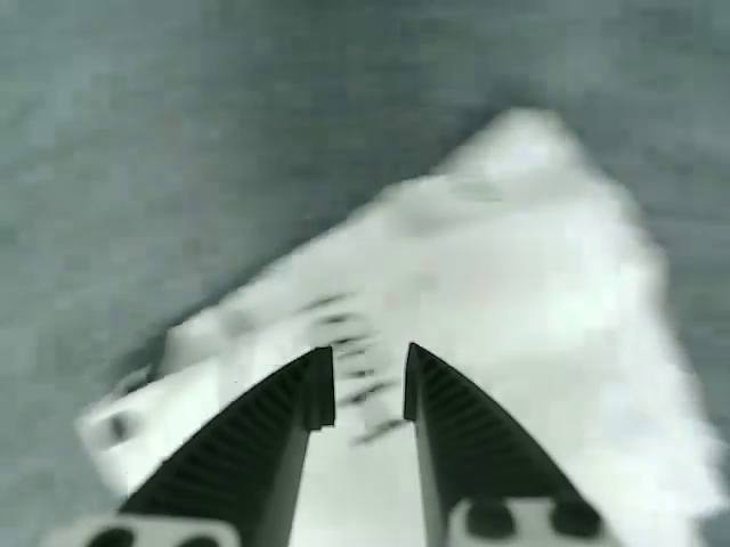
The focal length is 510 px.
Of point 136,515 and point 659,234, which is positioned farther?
point 659,234

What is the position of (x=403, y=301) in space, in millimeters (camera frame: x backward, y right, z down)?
(-172, 13, 9)

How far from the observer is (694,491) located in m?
0.183

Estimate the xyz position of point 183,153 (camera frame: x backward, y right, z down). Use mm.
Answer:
(-165, -58, -39)

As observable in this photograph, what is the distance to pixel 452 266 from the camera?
0.554ft

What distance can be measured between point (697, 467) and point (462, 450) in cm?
13.8

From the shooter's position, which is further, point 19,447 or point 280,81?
point 19,447

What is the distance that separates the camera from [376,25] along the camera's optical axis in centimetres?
15.5

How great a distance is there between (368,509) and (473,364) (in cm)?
6.8

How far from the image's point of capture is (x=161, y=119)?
0.536ft

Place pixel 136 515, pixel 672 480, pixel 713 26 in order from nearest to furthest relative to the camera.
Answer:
pixel 136 515 → pixel 713 26 → pixel 672 480

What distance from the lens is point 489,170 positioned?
0.521 feet

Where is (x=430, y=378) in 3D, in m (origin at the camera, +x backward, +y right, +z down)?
(-0.120, 0.016, 0.024)

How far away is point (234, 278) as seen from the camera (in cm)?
17.3

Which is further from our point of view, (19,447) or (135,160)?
(19,447)

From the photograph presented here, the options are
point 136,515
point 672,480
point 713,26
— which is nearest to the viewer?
point 136,515

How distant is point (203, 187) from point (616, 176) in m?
0.131

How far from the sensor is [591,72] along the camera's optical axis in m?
0.155

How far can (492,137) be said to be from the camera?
0.159 meters

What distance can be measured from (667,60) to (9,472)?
267 mm

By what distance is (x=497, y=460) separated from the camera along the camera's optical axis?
0.297ft

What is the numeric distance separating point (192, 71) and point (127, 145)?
0.032 meters

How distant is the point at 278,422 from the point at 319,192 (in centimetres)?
8.4
